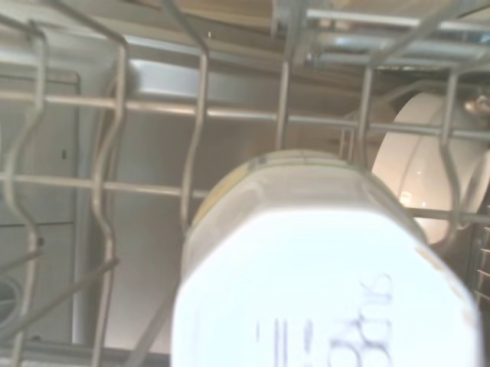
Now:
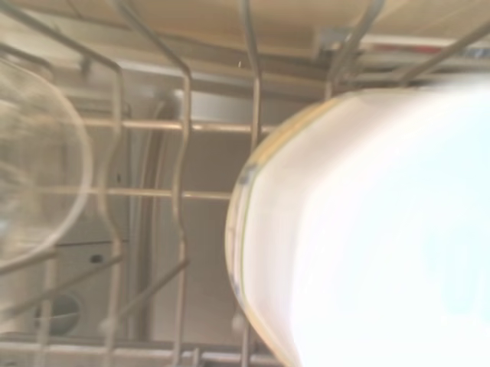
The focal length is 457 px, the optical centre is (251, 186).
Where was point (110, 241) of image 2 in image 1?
[56, 224]
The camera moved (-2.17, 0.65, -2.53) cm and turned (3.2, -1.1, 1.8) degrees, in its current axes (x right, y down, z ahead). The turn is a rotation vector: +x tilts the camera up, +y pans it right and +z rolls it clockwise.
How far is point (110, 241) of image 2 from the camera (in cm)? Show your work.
Same point in image 1: (56, 224)
Lens distortion: small
Corrected for the turn = (56, 224) rotated by (-3.2, 1.1, -1.8) degrees = (67, 255)
Shift in x = 67 - 110 = -43 px
Pixels from centre = 67 - 251 = -184 px
Depth = (focal length · move right - pixels from centre · move ahead) / shift = (457 · (-2.17) - (-184) · (-2.53)) / (-43) = (-991.69 - 465.52) / (-43) = -1457.21 / (-43) = 33.9 cm
